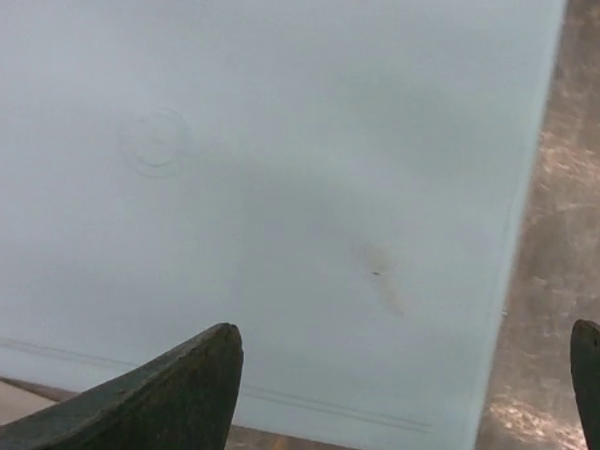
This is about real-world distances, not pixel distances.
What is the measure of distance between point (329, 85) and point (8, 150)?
0.115 m

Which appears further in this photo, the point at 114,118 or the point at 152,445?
the point at 114,118

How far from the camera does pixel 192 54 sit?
0.217 m

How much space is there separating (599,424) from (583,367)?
0.61 inches

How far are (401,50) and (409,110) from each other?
0.022m

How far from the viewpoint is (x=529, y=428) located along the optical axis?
268 millimetres

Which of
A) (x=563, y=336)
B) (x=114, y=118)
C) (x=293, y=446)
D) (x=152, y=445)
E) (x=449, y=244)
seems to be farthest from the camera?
(x=293, y=446)

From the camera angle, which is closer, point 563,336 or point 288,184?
point 288,184

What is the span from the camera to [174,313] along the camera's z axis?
21.2 centimetres

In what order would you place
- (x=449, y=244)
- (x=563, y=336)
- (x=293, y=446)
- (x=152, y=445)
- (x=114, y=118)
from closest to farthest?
(x=152, y=445), (x=449, y=244), (x=114, y=118), (x=563, y=336), (x=293, y=446)

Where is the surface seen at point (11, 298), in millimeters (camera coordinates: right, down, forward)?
(-100, 27, 223)

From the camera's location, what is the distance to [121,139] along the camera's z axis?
0.719 ft

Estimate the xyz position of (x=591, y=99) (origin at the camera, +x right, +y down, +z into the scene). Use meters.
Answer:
(0.145, -0.064, 0.270)

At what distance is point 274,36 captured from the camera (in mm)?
213

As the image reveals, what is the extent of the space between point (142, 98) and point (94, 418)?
14.9 cm

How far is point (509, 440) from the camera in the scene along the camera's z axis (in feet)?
0.883

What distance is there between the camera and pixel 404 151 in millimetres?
203

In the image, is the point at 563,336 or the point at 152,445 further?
the point at 563,336

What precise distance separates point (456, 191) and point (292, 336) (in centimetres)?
7.8

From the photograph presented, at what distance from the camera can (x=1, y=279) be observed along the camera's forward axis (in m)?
0.224

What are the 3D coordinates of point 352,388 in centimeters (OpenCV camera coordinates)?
(1.9, 5.8, 20.0)

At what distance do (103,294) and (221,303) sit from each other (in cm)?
4.2

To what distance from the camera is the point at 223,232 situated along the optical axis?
0.692 feet
